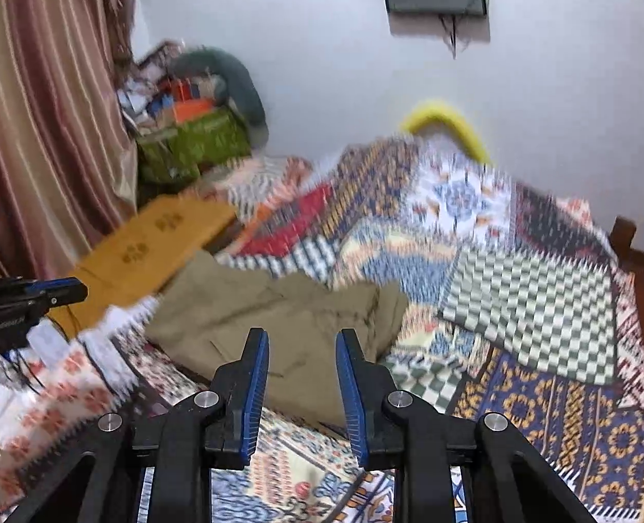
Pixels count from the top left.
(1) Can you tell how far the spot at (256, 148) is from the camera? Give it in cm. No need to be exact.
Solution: 172
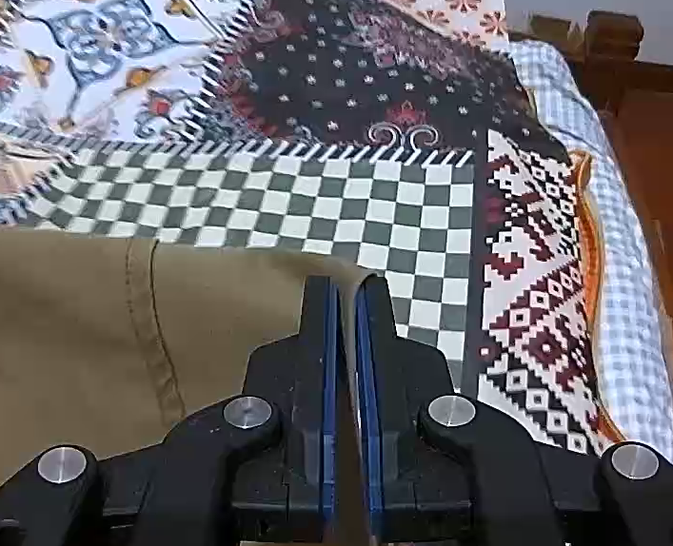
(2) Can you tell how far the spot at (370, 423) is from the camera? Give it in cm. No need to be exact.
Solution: 8
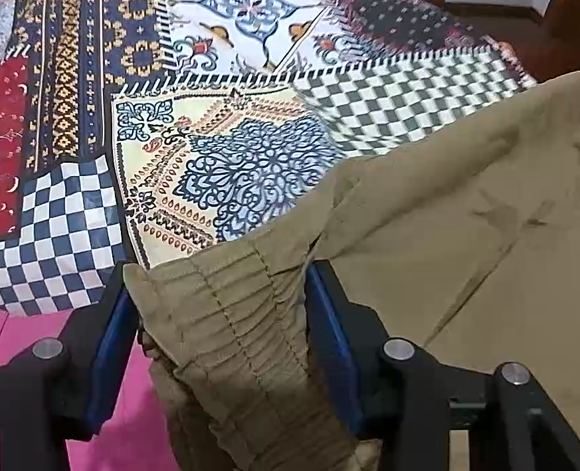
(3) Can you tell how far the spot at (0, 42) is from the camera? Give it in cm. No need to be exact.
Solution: 34
